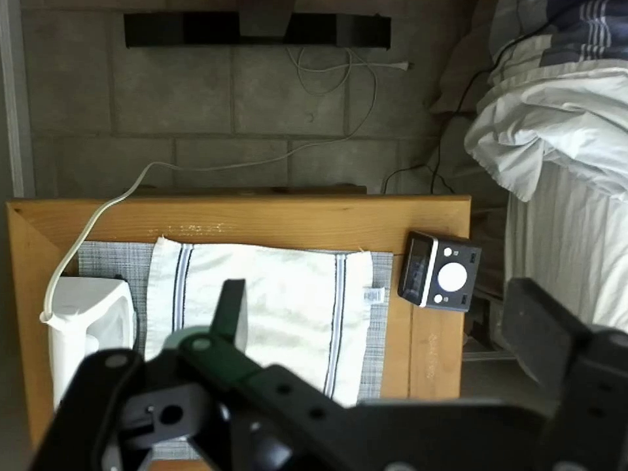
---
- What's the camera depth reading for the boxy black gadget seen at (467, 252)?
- 65.6 centimetres
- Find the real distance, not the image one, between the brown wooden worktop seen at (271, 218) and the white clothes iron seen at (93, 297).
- 25.3 centimetres
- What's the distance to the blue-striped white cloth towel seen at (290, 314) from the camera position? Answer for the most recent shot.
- 69.4 centimetres
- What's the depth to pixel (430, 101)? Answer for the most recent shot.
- 139.6 centimetres
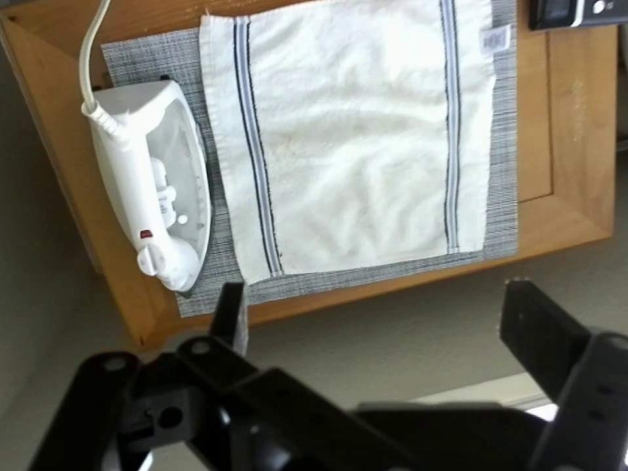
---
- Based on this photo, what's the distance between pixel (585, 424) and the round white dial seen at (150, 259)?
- 41.1 centimetres
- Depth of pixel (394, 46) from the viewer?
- 52.4 centimetres
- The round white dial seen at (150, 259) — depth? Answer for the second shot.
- 44.3 centimetres
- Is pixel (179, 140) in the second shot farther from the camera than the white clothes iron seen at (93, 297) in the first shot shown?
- no
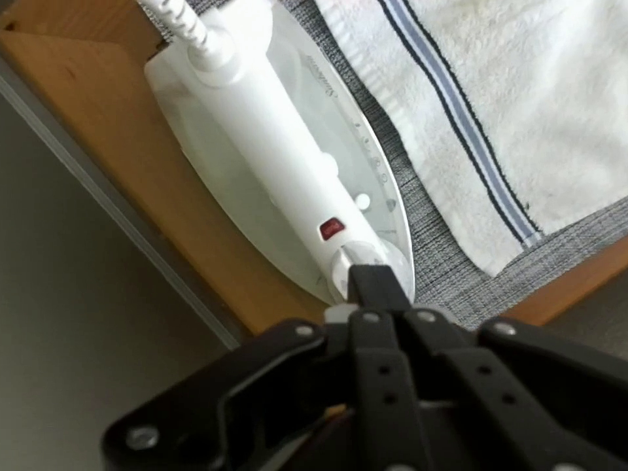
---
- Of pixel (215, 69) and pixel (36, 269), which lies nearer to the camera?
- pixel (215, 69)
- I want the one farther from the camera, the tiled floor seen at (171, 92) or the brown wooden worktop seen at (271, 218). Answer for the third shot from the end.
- the tiled floor
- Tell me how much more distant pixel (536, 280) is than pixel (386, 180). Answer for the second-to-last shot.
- 10.9 centimetres
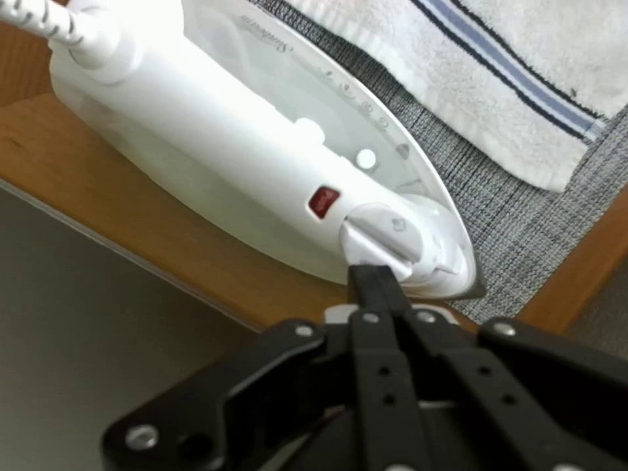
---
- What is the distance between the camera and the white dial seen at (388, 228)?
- 17.3 centimetres
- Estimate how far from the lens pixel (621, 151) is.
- 29.6 centimetres
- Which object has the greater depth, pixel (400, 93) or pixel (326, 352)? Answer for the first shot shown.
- pixel (400, 93)
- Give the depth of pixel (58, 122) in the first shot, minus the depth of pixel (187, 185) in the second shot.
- 74.4 centimetres
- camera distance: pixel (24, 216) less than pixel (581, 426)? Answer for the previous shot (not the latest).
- no
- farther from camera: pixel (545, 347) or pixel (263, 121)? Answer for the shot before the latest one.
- pixel (263, 121)
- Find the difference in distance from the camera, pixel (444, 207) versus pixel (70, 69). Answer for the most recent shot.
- 9.8 centimetres
